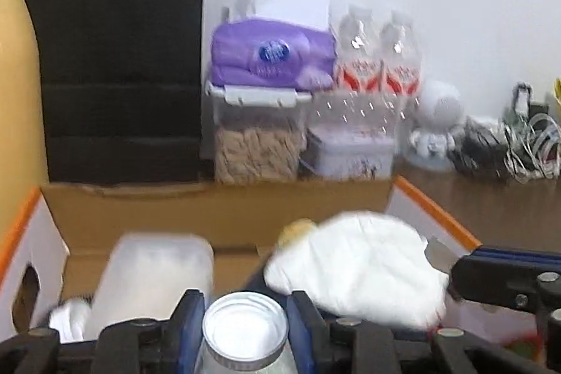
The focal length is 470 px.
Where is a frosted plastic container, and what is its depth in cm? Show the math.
Position in the image: (147, 275)
Endpoints: (96, 290), (213, 258)
Apparent size = √((213 − 96)² + (290 − 258)²) = 121 px
Real size ≈ 7.5 cm
Depth = focal length × real size ÷ apparent size = 470 × 7.5 ÷ 121 = 29.1 cm
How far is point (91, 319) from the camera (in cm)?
23.9
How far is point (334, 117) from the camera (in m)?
0.632
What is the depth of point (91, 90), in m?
0.497
